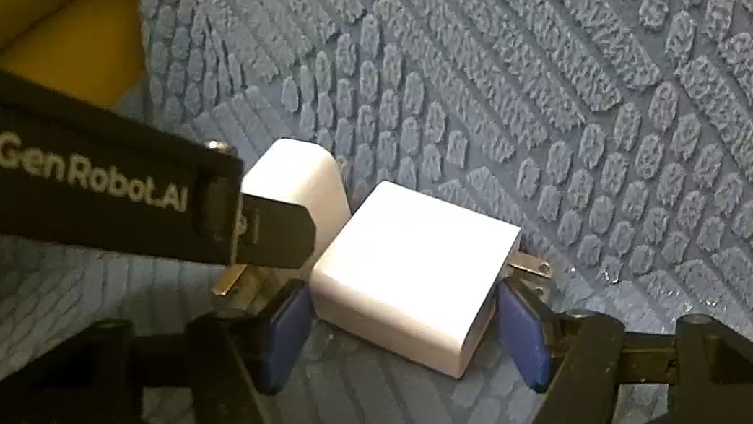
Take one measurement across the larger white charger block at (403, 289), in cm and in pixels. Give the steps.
True size ≈ 4.9 cm
Opposite edges: (380, 346), (441, 200)
Apparent size = sqrt((441 - 380)^2 + (346 - 200)^2) = 158 px
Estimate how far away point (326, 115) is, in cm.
18.1
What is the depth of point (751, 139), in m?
0.11
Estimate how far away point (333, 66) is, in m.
0.17
